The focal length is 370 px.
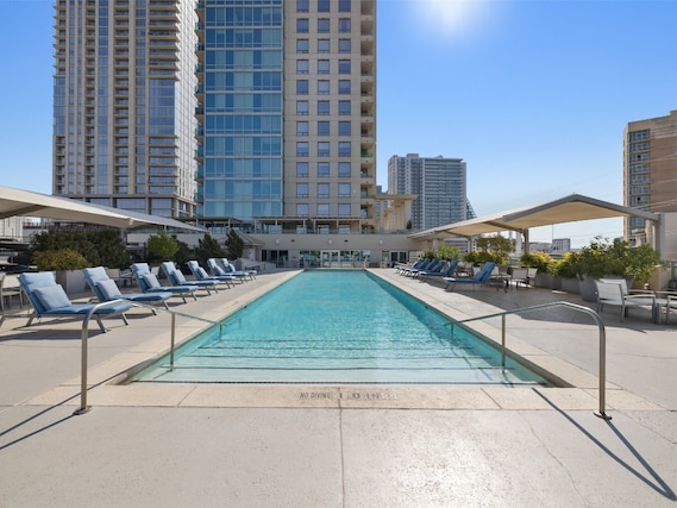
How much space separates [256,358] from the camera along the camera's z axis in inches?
212

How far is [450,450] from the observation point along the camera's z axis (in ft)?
8.27

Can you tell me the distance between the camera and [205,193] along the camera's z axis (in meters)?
41.9

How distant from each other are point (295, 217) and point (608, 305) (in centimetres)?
3680

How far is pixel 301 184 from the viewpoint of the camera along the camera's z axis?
43210mm

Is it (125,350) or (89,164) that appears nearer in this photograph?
(125,350)

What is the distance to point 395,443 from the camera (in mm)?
2590

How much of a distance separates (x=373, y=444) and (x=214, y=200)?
42585mm

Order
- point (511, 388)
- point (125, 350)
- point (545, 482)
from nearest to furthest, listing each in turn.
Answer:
point (545, 482)
point (511, 388)
point (125, 350)

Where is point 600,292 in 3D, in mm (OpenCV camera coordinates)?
(5377, 784, 7728)

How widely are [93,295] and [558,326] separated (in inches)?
433

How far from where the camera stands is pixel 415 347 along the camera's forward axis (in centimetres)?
616

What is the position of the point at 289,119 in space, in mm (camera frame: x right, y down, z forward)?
(-5698, -15624, 43030)

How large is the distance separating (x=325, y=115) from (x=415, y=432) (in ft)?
144

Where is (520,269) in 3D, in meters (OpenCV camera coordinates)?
(6.76, 0.58, 13.93)

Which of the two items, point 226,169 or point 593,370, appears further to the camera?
point 226,169

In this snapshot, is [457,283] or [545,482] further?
[457,283]

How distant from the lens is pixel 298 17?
42987 millimetres

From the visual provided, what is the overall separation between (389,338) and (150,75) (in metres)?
85.9

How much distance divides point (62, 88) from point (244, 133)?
5786cm

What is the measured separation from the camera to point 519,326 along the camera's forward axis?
6.67 m

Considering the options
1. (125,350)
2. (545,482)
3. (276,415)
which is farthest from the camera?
(125,350)

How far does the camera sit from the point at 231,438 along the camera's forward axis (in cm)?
261
